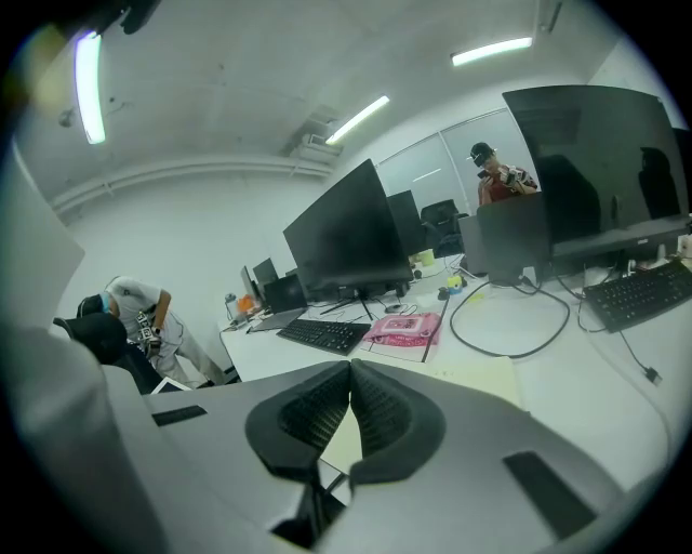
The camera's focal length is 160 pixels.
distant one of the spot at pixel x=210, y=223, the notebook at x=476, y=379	the spot at pixel x=210, y=223
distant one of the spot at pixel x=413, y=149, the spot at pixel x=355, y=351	the spot at pixel x=413, y=149
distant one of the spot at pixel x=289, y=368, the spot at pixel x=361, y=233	the spot at pixel x=361, y=233
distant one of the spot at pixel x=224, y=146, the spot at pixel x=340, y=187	the spot at pixel x=224, y=146
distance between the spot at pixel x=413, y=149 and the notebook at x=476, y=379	3569 mm
